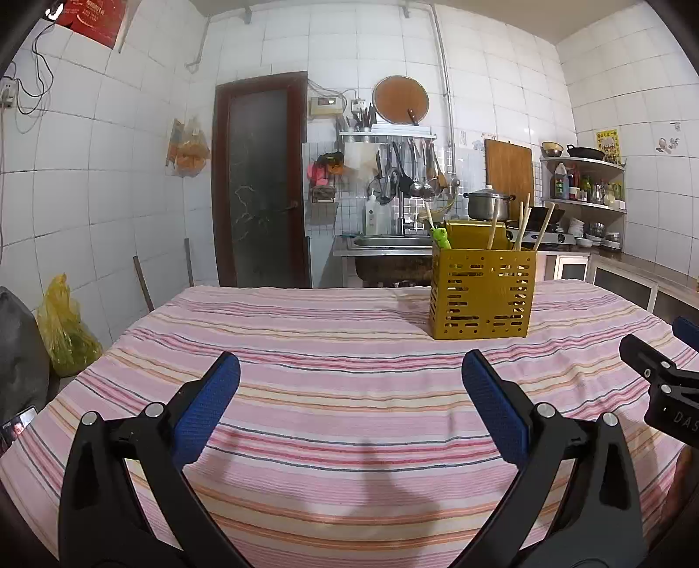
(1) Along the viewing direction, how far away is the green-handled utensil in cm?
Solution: 33.4 centimeters
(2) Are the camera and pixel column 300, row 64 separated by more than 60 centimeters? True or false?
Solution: true
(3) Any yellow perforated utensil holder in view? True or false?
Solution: true
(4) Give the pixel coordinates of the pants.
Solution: not found
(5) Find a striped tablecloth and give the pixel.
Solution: column 341, row 393
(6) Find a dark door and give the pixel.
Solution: column 260, row 184
